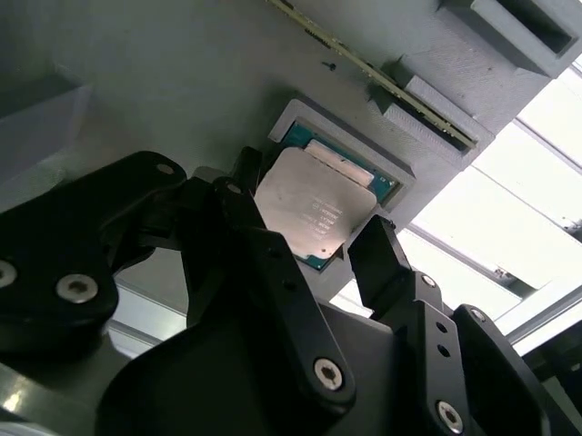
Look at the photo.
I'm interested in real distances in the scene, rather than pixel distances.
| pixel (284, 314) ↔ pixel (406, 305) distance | 49 millimeters |
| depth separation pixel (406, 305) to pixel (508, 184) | 53 millimeters |
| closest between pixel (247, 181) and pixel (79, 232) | Pixel (79, 232) |
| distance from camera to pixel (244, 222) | 99 millimeters |
